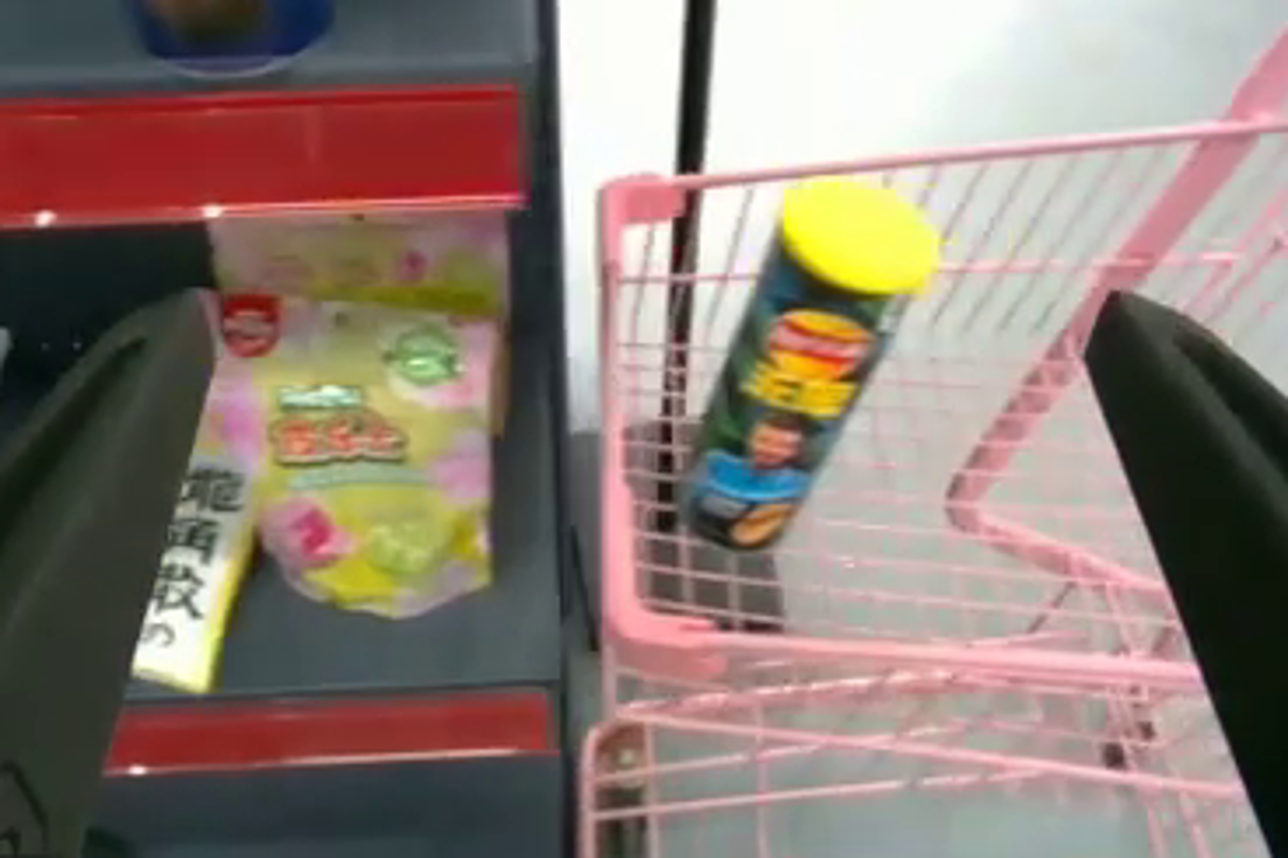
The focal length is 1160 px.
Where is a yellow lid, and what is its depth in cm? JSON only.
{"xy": [859, 236], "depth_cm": 49.4}
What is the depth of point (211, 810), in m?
1.014
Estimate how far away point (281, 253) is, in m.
0.669
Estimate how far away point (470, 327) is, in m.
0.610
